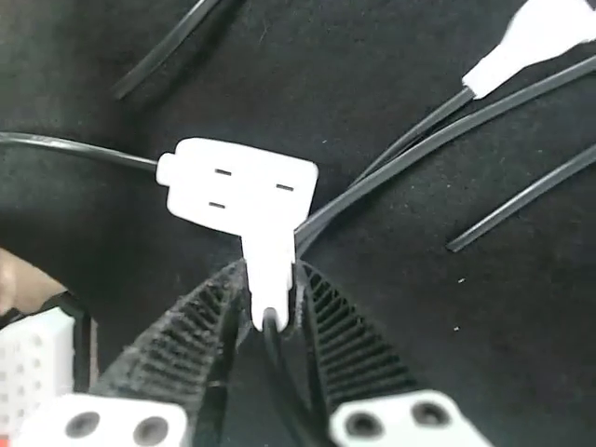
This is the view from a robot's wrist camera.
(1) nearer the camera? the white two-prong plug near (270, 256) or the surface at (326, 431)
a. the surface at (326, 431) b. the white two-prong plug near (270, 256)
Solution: a.
